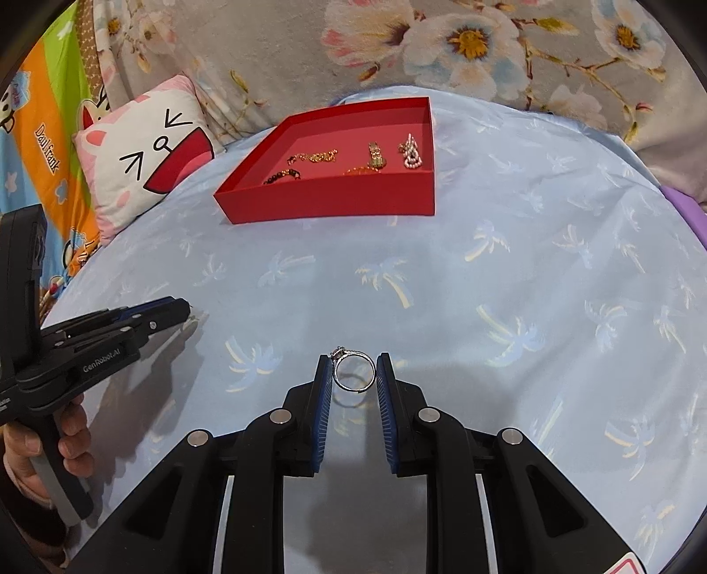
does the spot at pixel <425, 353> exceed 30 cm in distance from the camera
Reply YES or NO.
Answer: NO
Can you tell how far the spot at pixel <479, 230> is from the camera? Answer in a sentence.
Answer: The estimated depth of the spot at pixel <479, 230> from the camera is 21.9 cm.
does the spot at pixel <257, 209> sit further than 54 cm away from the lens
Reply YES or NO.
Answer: NO
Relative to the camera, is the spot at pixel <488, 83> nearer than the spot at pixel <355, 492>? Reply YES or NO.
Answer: NO
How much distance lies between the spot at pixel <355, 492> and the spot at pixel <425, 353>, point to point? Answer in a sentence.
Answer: The spot at pixel <355, 492> and the spot at pixel <425, 353> are 8.9 cm apart.
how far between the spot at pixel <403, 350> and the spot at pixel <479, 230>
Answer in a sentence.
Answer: The segment joining the spot at pixel <403, 350> and the spot at pixel <479, 230> has a length of 13.4 cm.
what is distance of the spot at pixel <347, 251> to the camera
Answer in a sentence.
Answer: The picture puts the spot at pixel <347, 251> at a depth of 23.0 cm.
